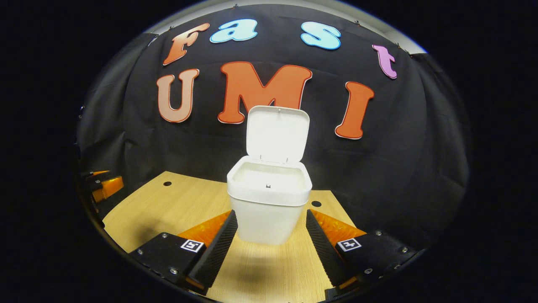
Edge to edge, how wide is the lid (cm)? A rough figure will do. 18 cm
Which object lies further away from the lens, the lid or the white bin? the lid
Measure the lid at (277, 124) to the white bin at (257, 199), straight line. Report lengths in cm. A rough figure will do. 24 cm
